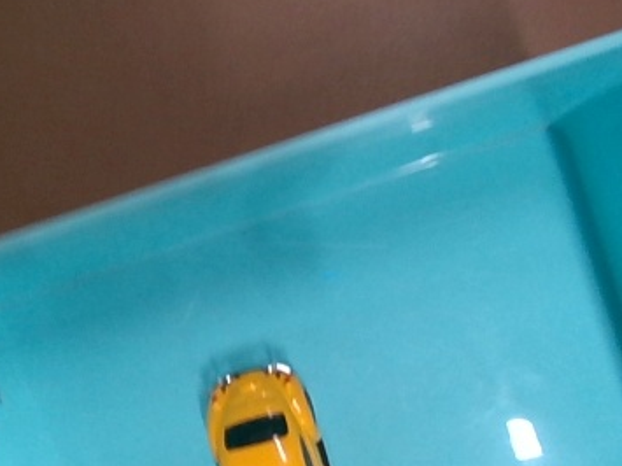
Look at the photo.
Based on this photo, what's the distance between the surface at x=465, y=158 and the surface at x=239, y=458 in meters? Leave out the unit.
0.162
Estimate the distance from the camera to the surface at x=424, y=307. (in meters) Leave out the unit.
0.304
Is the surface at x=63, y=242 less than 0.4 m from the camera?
Yes
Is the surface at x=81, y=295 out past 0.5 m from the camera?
No
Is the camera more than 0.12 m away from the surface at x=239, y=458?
Yes
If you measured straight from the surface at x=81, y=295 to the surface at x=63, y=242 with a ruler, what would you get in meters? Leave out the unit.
0.070
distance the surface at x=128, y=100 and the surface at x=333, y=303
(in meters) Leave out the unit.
0.133
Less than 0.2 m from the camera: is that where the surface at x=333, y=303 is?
No
